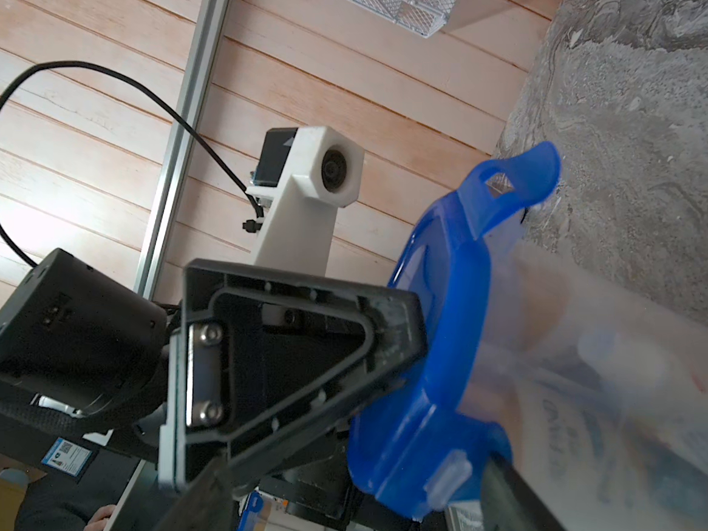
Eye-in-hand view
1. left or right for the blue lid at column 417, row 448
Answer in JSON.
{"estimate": "right"}
